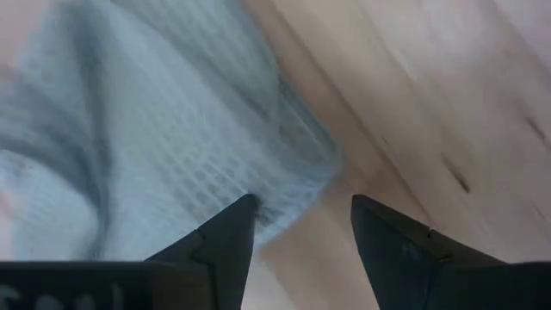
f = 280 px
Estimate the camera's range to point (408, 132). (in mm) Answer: Around 105 mm.
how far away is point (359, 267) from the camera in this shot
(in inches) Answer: Somewhere near 4.8 in.
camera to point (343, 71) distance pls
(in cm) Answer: Its depth is about 11.0 cm.
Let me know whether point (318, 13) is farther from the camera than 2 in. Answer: Yes.
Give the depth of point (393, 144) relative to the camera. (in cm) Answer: Somewhere near 10.8 cm.
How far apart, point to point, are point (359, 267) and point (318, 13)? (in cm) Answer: It comes to 10.8 cm.
